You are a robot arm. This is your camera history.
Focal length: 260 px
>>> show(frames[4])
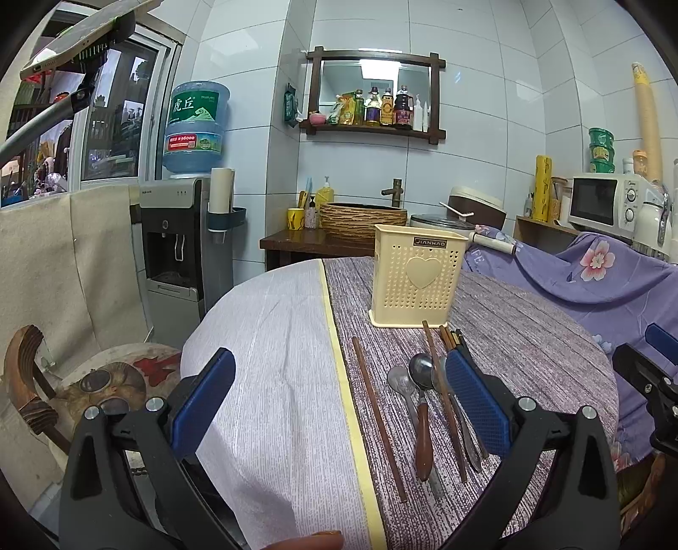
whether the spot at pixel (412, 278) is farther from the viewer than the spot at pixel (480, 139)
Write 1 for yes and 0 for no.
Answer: 0
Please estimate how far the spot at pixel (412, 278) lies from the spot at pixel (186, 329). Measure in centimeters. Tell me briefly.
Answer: About 95.9 centimetres, straight-line.
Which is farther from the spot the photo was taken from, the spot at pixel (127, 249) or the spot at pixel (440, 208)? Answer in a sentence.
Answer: The spot at pixel (440, 208) is the farther one.
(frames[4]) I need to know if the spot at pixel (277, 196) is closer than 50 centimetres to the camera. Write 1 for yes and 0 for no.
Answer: 0
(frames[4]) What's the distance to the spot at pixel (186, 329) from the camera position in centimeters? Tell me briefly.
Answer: About 94.2 centimetres.
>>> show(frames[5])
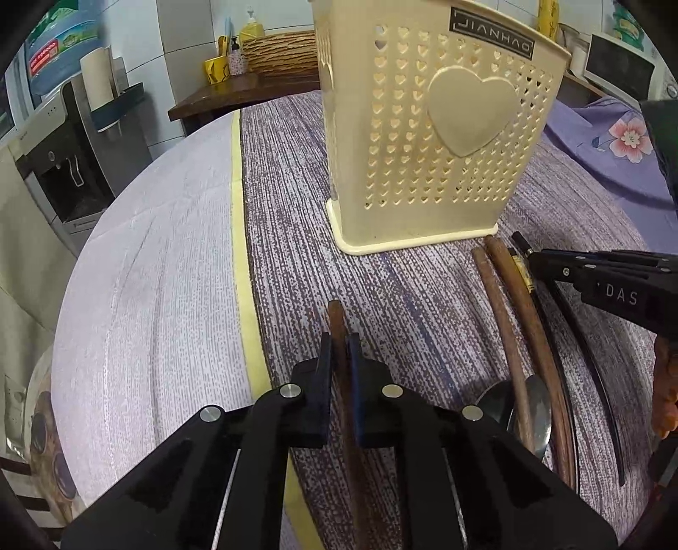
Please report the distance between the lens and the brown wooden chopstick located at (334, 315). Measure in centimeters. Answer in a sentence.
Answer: I'd say 13.6 centimetres.
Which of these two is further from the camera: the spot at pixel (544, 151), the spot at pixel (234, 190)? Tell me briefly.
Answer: Looks like the spot at pixel (544, 151).
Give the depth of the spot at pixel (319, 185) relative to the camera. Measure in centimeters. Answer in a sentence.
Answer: It's roughly 21.5 centimetres from the lens.
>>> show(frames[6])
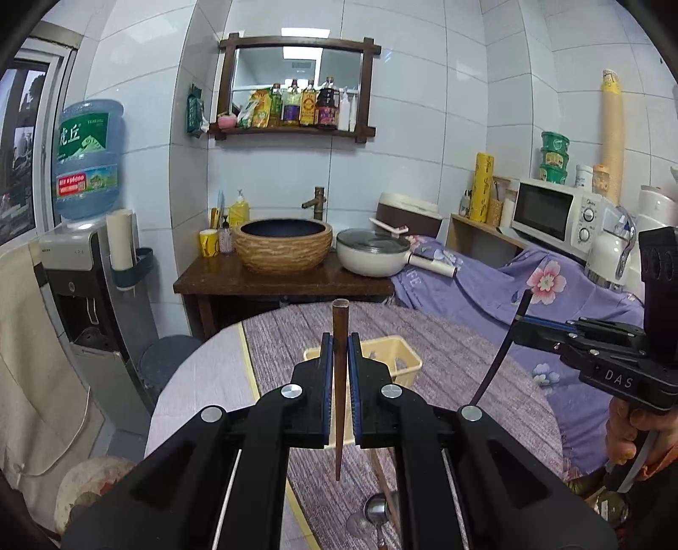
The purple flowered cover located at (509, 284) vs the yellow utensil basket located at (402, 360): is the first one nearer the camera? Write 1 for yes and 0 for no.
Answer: 0
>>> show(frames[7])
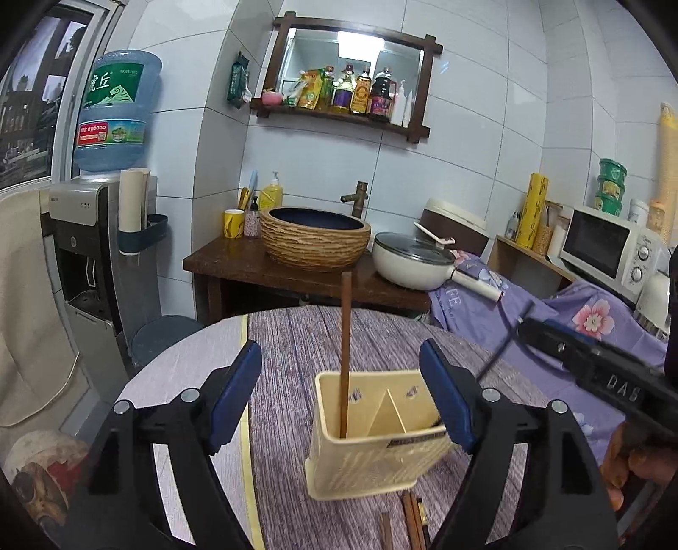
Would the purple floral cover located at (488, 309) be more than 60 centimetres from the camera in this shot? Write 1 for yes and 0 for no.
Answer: 1
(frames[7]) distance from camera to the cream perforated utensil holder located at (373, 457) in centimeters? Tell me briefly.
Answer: Around 16.7 centimetres.
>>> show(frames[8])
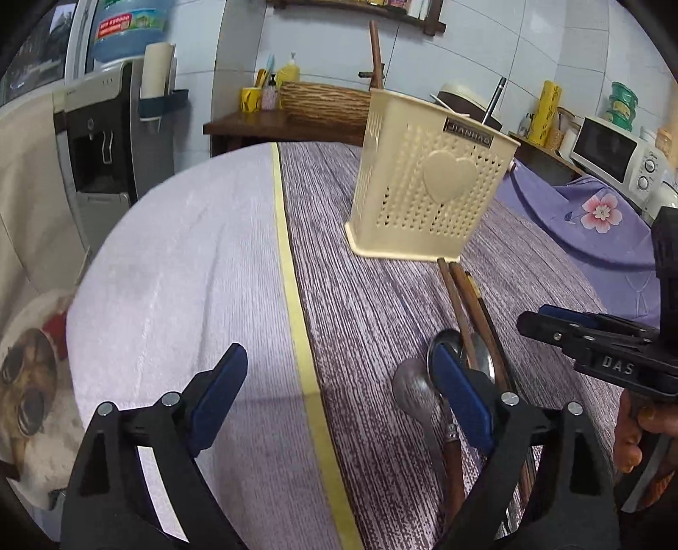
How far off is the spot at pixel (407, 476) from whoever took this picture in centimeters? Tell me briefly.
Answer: 11.2 centimetres.
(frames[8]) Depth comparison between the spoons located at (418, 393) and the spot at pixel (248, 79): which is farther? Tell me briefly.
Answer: Looks like the spot at pixel (248, 79).
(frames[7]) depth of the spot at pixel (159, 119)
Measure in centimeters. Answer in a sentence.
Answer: The spot at pixel (159, 119) sits about 59.7 centimetres away.
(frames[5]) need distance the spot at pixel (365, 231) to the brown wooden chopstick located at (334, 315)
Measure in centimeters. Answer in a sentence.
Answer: My estimate is 5.5 centimetres.
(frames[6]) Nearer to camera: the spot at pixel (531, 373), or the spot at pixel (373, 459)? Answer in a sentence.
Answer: The closer one is the spot at pixel (373, 459).
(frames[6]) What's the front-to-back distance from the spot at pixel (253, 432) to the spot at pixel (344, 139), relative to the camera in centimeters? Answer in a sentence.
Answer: That's about 105.6 centimetres.
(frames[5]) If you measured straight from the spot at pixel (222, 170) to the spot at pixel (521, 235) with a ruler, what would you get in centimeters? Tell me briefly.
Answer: About 28.7 centimetres apart.
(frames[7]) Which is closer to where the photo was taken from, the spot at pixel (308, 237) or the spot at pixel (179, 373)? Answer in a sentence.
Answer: The spot at pixel (179, 373) is closer.
